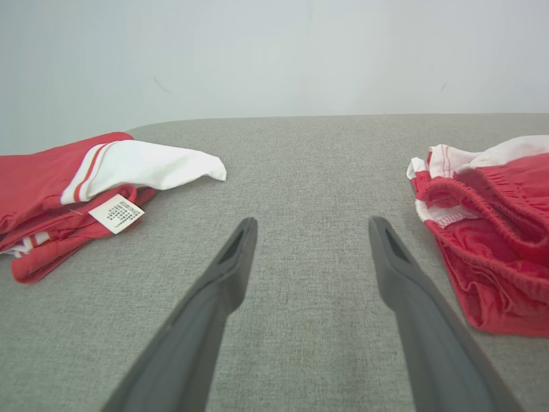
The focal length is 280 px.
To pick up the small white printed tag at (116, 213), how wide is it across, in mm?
About 27 millimetres.

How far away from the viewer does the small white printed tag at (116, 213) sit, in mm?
I'd estimate 220 millimetres.

